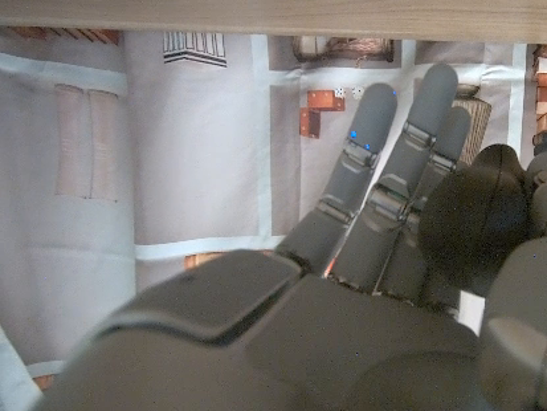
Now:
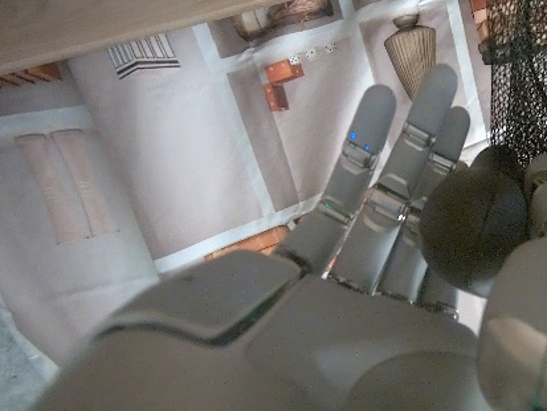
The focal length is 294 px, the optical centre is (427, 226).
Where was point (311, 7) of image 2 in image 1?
[372, 48]
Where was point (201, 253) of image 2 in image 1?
[185, 252]
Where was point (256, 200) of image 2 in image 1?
[256, 217]
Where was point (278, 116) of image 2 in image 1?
[306, 141]
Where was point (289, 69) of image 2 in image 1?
[331, 100]
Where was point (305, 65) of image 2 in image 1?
[348, 101]
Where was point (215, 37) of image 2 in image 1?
[270, 50]
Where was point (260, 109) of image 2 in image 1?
[290, 129]
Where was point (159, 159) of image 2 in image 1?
[175, 148]
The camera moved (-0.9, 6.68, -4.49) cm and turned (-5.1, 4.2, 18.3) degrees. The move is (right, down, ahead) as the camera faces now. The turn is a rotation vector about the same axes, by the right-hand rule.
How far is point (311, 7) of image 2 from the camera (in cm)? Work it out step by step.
Match in image 1: (372, 48)
Lens distortion: small, but non-square pixels can throw off triangulation
Estimated depth ≈ 40.1 cm
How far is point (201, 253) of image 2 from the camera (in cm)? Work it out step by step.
Match in image 1: (185, 252)
Lens distortion: small
With the camera's turn undone = (185, 252) rotated by (5.1, -4.2, -18.3) degrees = (169, 309)
Disparity in y = 309 − 253 = 56 px
Pixels from centre = 309 − 226 = 83 px
Depth = (focal length × move down − pixels from centre × move ahead) / disparity = (294 × 6.68 − 83 × (-4.49)) / 56 = (1963.92 − (-372.67)) / 56 = 2336.59 / 56 = 41.7 cm
